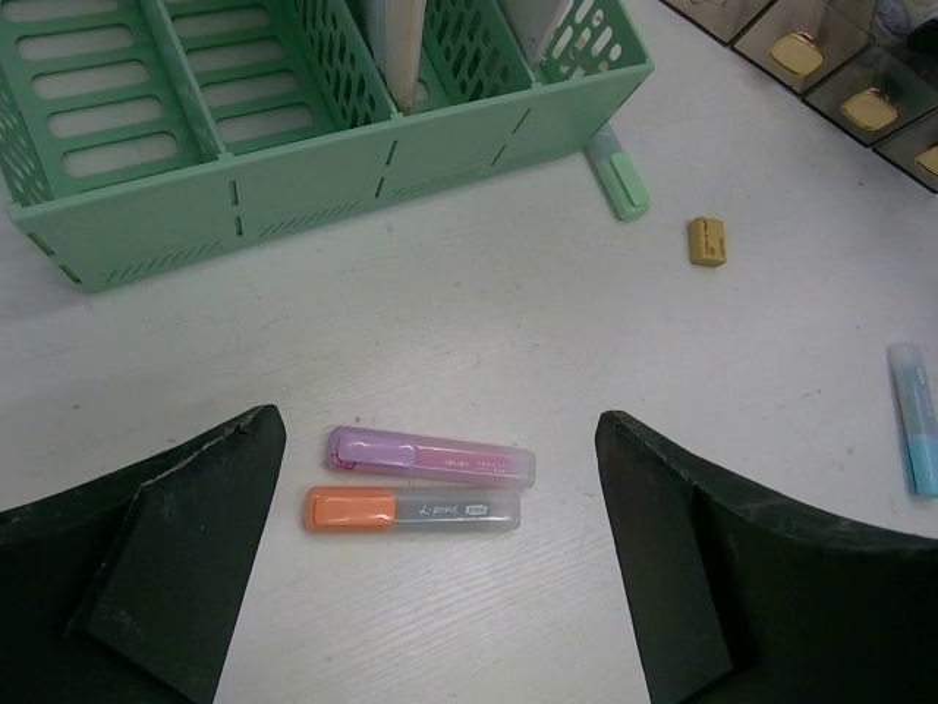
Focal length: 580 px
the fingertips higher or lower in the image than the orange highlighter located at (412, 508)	higher
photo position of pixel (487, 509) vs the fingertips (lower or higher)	lower
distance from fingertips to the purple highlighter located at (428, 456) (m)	0.169
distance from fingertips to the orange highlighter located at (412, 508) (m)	0.170
